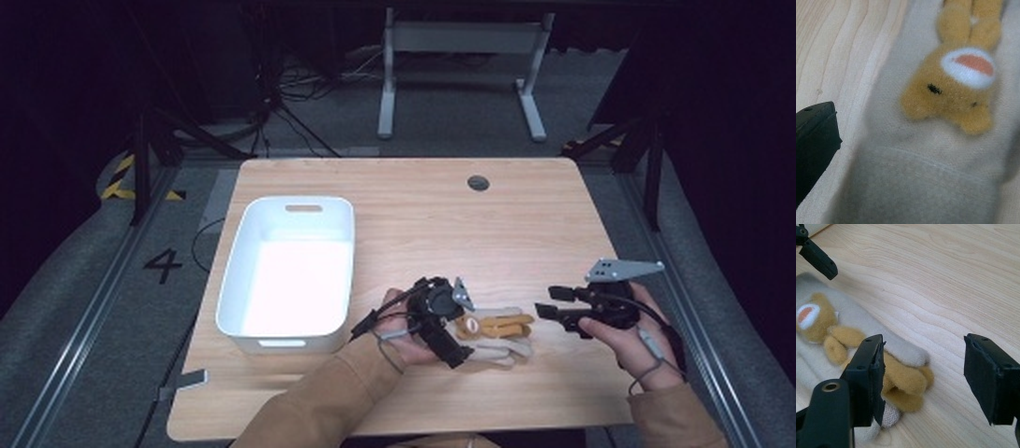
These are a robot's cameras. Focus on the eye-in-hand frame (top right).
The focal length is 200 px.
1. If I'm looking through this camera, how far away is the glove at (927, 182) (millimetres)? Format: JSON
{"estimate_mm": 84}
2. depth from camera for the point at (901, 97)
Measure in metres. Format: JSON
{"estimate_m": 0.090}
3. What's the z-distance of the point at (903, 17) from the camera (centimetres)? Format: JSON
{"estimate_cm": 15.7}
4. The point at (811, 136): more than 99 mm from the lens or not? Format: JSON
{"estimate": false}
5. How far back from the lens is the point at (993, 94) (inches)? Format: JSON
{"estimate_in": 3.5}
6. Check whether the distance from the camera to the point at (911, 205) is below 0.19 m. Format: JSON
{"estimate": true}
